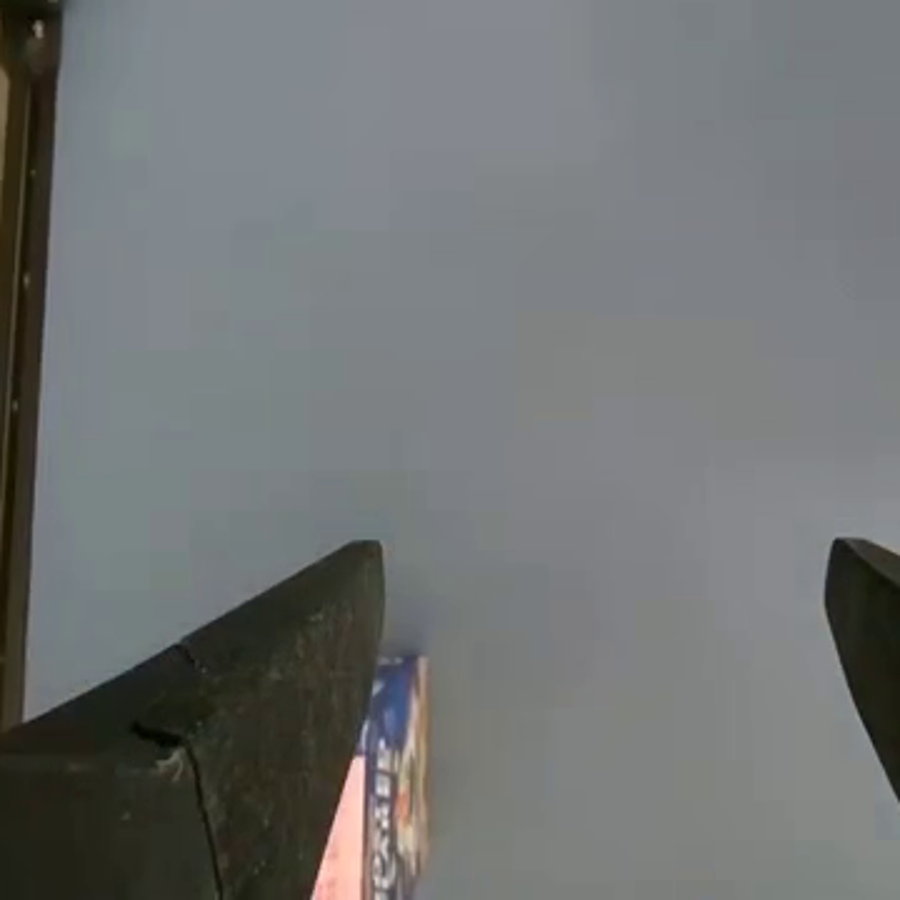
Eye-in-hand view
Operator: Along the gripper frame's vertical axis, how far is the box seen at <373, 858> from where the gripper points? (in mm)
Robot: 118 millimeters down
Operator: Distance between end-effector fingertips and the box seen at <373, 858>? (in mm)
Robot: About 144 millimeters
